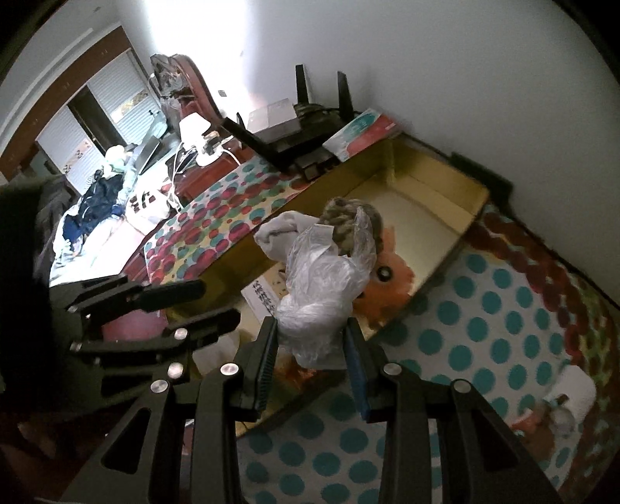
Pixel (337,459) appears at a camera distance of 15.3 cm.
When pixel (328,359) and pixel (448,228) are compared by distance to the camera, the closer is pixel (328,359).
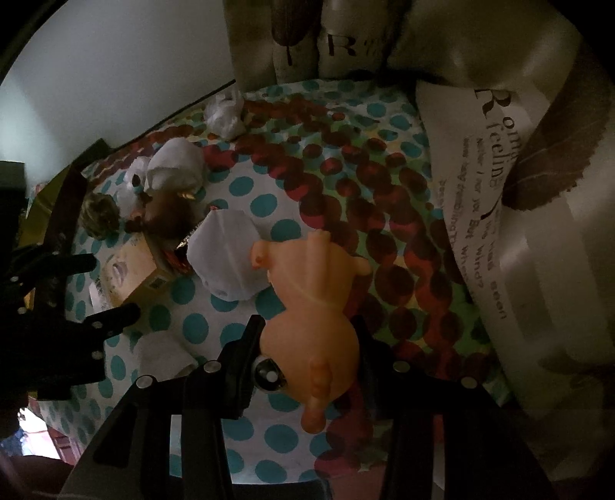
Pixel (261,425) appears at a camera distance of 13.7 cm.
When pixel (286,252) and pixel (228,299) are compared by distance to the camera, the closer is pixel (286,252).
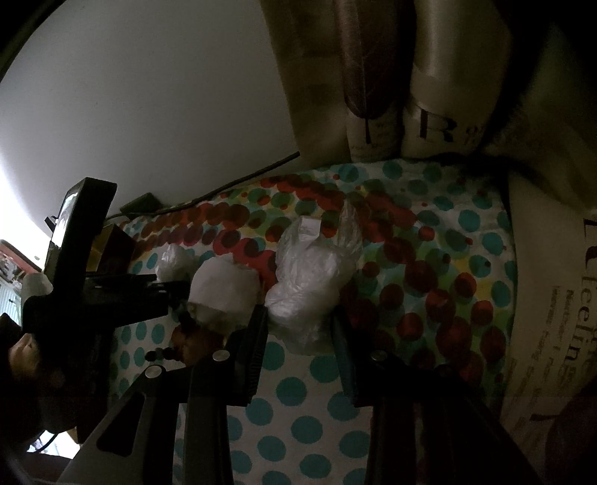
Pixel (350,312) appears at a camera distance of 17.6 cm.
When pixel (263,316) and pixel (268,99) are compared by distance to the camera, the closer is pixel (263,316).
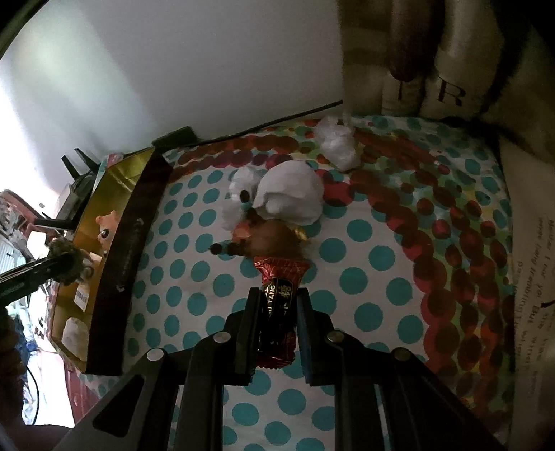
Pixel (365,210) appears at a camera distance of 20.7 cm.
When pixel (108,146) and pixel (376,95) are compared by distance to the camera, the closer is pixel (376,95).
